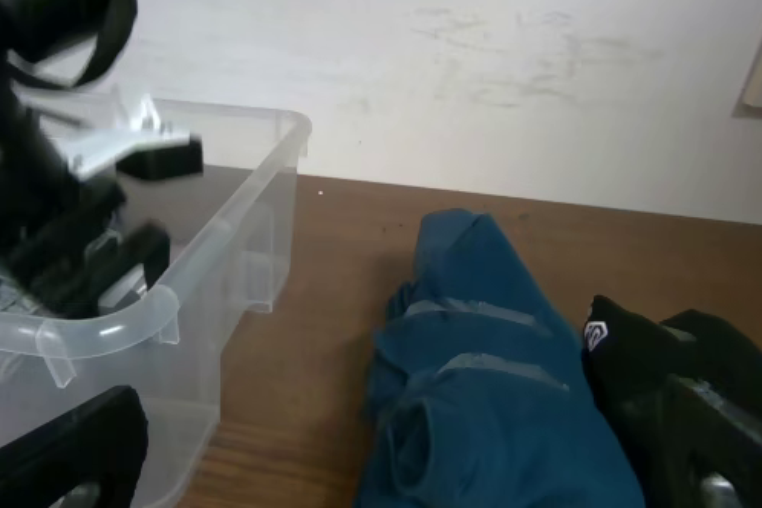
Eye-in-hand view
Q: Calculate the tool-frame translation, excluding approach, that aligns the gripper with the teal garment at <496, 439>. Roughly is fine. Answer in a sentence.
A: Aligning the claw with the teal garment at <496, 439> in gripper coordinates takes 5 cm to the right and 9 cm down.
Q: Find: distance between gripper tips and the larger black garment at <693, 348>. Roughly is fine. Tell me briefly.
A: About 29 cm from the larger black garment at <693, 348>.
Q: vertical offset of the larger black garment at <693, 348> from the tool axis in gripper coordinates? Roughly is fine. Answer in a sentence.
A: For the arm to point straight at the larger black garment at <693, 348>, its up/down shift in the gripper frame is 12 cm down.
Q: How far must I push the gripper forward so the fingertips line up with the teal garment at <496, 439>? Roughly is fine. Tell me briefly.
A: Something like 7 cm.
